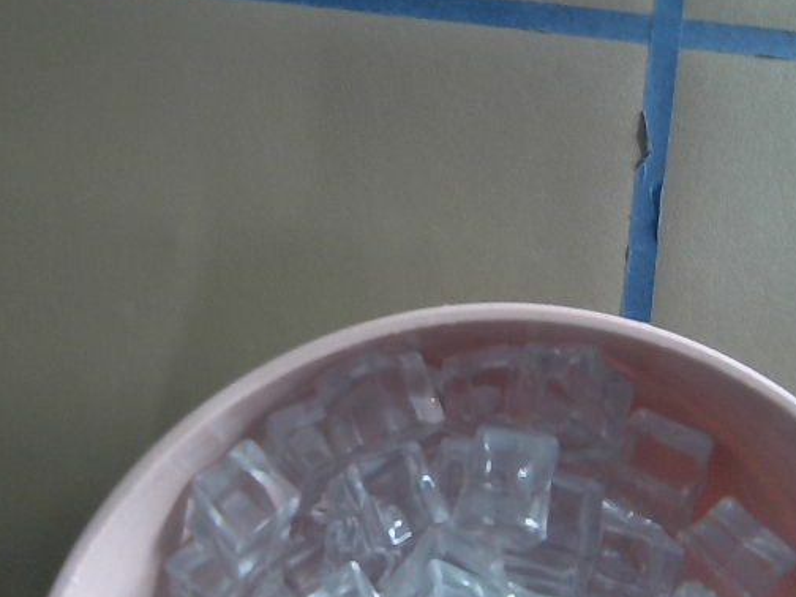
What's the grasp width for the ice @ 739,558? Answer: Best guess: 2.4 centimeters.
